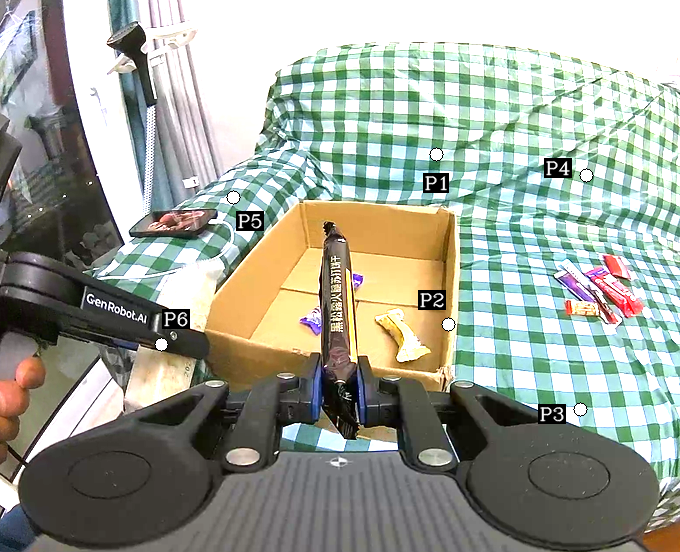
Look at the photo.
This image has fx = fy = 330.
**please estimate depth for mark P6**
It's roughly 153 mm from the lens.

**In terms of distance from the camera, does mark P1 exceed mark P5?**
yes

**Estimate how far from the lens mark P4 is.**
I'd estimate 594 mm.

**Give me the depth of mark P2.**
It's 343 mm away.

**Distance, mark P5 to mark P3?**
Looks like 664 mm.

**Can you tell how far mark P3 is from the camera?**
The depth is 313 mm.

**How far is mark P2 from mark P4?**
They're about 614 mm apart.

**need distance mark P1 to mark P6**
It's about 727 mm.

